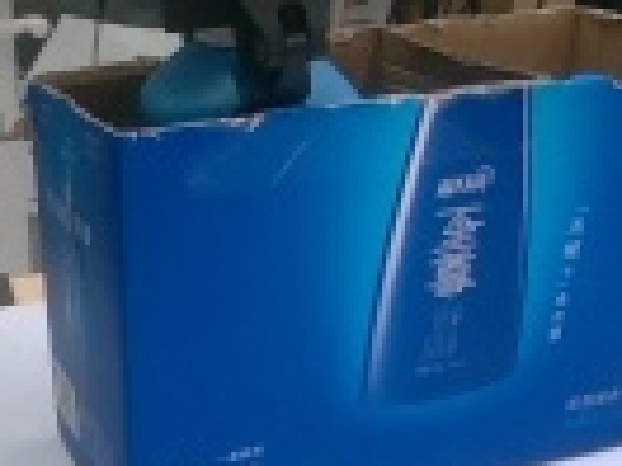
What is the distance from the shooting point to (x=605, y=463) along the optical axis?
491mm

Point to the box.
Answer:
[402,313]

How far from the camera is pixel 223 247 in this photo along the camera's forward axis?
14.80 inches

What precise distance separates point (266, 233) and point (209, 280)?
2.7cm

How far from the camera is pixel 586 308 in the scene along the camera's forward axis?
0.472 metres

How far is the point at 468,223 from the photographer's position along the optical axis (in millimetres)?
424

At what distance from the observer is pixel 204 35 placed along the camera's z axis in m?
0.340

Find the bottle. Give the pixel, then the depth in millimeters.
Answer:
(204, 87), 351 millimeters

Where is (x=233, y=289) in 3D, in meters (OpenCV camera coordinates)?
(-0.029, 0.021, 0.386)

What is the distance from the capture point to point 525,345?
1.521ft

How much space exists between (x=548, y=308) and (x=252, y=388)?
135 mm

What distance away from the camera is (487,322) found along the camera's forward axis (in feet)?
1.469

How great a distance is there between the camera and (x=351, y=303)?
16.20 inches

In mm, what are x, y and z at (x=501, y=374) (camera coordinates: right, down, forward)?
(78, 61, 463)
